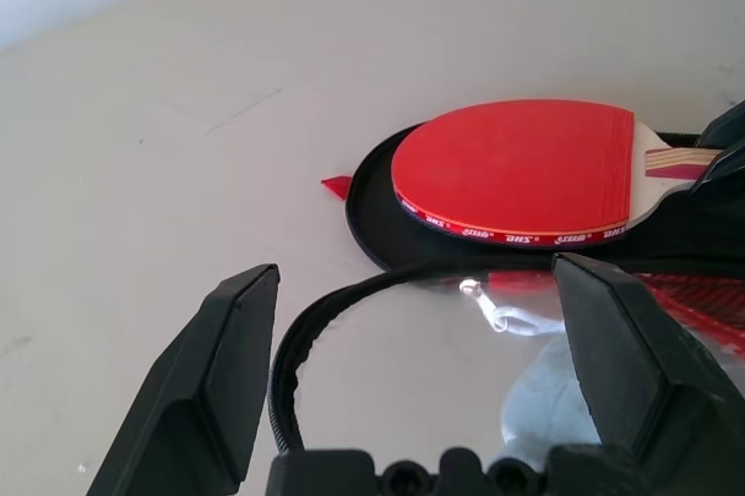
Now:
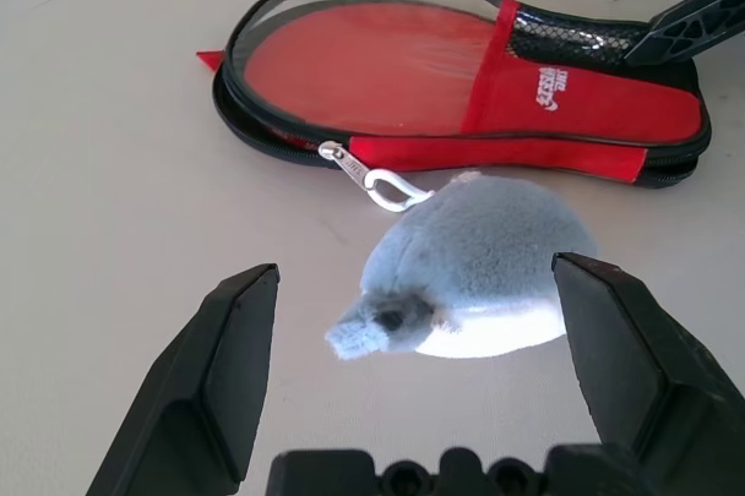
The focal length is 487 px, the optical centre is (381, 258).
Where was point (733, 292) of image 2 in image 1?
out of view
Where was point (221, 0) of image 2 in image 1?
[345, 129]
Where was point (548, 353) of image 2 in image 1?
hidden
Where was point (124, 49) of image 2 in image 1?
[267, 174]
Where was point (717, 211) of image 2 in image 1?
out of view
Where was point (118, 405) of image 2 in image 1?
[260, 489]
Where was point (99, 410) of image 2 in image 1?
[245, 492]
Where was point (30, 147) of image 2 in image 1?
[194, 258]
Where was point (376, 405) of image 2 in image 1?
out of view
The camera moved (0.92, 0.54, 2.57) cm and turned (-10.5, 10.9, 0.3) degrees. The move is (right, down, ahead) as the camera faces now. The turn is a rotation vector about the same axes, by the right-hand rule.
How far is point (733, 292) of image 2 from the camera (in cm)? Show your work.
In image 1: out of view, so can't triangulate
Estimated depth: about 22.9 cm
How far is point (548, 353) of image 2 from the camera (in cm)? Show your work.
In image 1: hidden, so can't triangulate
Estimated depth: about 21.0 cm
